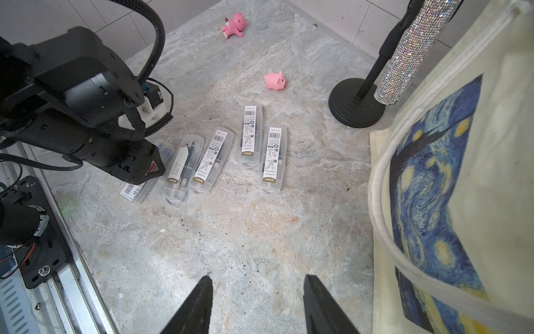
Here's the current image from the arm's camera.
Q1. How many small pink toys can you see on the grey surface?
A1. Two pink toys

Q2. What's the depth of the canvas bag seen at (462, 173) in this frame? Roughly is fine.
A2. The canvas bag seen at (462, 173) sits about 15 cm away.

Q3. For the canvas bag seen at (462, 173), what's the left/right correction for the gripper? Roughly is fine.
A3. About 16 cm to the right, I think.

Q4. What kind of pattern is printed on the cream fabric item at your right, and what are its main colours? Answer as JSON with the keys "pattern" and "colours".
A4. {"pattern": "swirling painted night sky", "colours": ["blue", "yellow"]}

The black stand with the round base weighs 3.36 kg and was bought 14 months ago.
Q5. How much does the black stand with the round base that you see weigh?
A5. 3.36 kg

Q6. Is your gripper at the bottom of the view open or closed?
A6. Your gripper is open.

